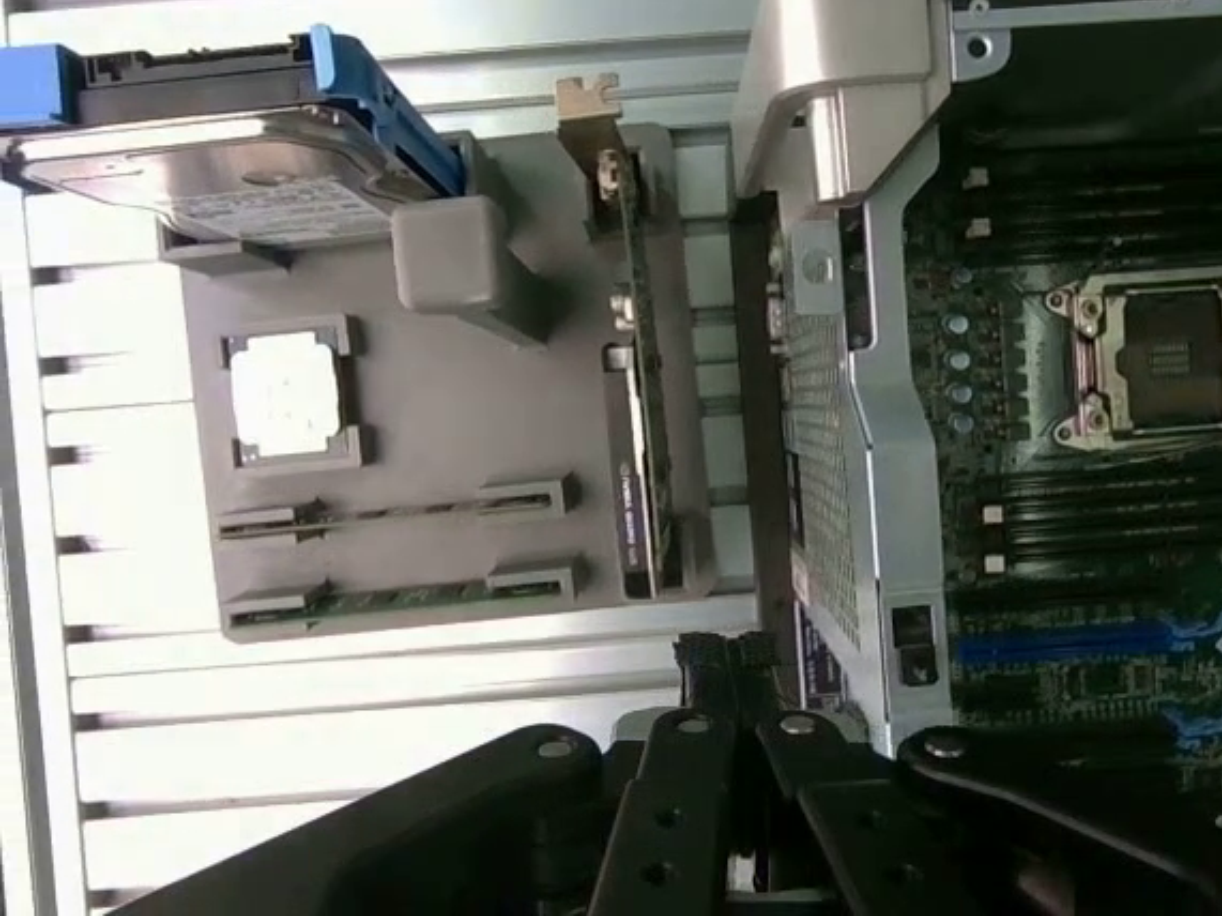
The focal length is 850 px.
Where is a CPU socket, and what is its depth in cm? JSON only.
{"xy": [1171, 369], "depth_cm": 35.4}
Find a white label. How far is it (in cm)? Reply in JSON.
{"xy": [302, 210], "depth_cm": 29.3}
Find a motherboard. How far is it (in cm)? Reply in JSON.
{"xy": [1139, 317], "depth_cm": 35.4}
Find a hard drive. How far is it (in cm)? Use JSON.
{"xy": [287, 146], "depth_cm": 23.1}
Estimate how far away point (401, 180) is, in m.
0.28
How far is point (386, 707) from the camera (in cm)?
37.7
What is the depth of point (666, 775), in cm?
9.4
